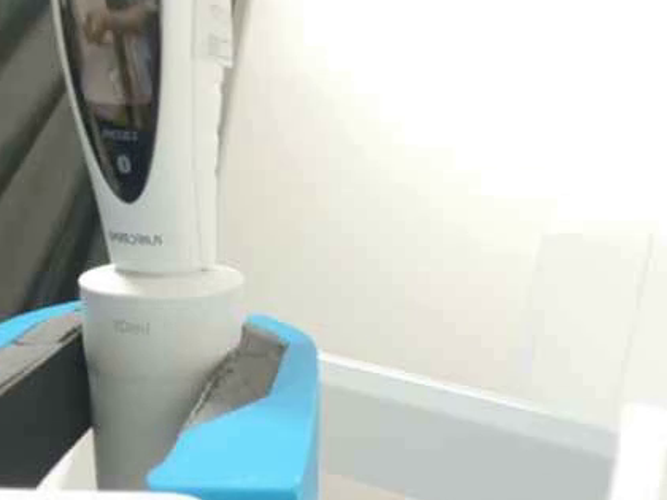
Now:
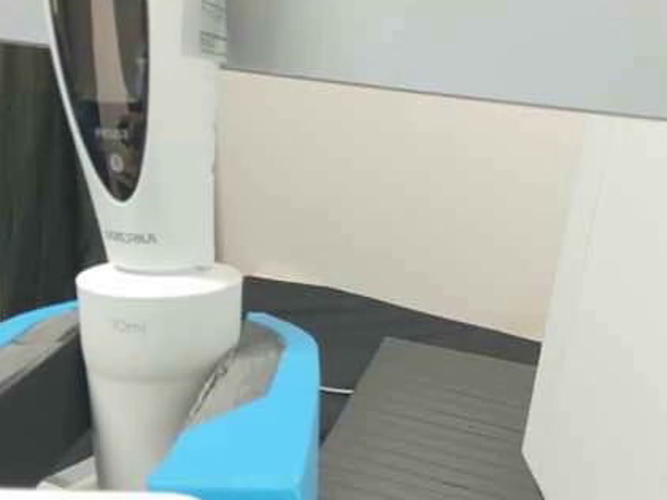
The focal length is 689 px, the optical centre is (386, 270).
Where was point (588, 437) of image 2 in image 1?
out of view
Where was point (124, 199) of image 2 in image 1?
moved
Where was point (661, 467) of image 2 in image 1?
out of view
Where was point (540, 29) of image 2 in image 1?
[447, 469]
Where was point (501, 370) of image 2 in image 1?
out of view
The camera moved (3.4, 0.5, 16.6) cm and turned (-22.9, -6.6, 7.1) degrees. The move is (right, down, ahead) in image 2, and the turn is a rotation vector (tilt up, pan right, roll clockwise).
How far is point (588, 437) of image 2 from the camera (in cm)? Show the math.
Match in image 1: out of view, so can't triangulate
Estimated depth ≈ 39.7 cm
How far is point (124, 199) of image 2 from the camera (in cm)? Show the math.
Match in image 1: it moved, so can't triangulate
Estimated depth ≈ 10.7 cm
